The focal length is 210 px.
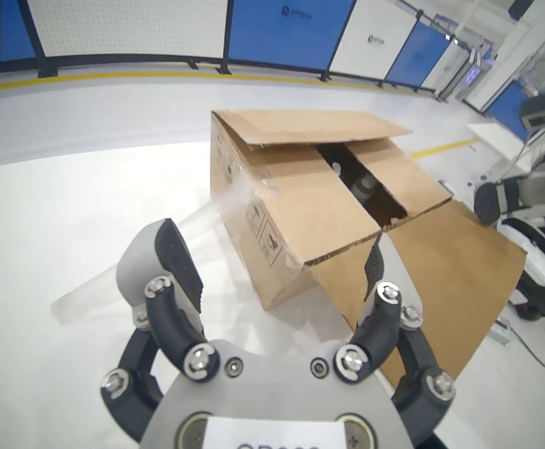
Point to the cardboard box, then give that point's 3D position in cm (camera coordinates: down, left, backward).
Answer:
[235, 168], at (-6.7, 5.0, -23.9)

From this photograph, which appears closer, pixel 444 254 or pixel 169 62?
pixel 444 254

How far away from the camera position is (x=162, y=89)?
1674mm

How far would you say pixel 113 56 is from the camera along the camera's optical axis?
1.58 meters

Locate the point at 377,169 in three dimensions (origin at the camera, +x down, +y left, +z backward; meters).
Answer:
(-0.082, -0.146, -0.297)

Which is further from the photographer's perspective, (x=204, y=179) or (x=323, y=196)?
(x=204, y=179)

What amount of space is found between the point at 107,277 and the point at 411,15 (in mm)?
4490

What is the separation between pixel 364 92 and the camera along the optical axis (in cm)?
315.4

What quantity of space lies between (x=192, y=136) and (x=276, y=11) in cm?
170.0

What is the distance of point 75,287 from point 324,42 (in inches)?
131.32

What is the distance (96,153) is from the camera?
0.37m

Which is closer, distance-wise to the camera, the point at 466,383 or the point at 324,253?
the point at 324,253

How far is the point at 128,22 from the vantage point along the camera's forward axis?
145.9cm

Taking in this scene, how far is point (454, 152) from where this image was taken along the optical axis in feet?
9.15

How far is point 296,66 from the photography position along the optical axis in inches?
99.64

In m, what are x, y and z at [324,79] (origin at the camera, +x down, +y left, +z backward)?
(-2.080, -0.664, -2.841)

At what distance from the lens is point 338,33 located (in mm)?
2417

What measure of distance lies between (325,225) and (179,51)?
96.93 inches
